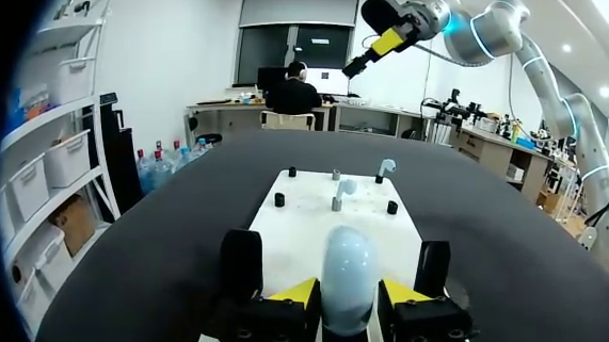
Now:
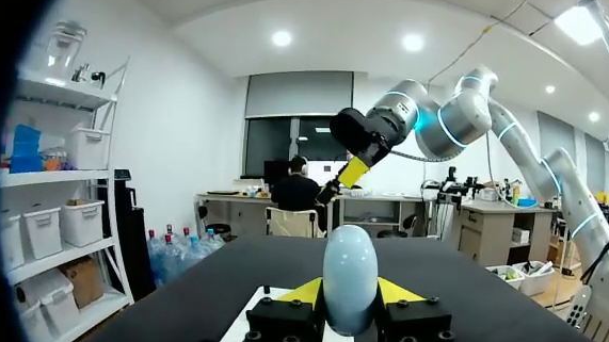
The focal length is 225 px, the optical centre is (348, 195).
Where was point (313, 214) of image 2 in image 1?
[310, 118]
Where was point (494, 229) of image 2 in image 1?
[492, 158]
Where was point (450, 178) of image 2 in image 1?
[453, 100]
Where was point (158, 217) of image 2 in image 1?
[146, 134]
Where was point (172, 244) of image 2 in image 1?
[162, 160]
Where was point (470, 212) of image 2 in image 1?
[470, 136]
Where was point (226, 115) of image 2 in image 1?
[219, 26]
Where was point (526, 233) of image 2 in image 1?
[520, 172]
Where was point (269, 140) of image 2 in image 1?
[264, 48]
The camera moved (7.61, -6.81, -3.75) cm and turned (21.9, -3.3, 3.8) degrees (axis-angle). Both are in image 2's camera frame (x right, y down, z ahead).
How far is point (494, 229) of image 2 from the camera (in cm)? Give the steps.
Match in image 1: (492, 158)
Lens distortion: too large to triangulate
Estimated depth ≈ 158.0 cm
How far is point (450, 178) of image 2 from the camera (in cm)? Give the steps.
Match in image 1: (453, 100)
Lens distortion: too large to triangulate
Estimated depth ≈ 213.7 cm
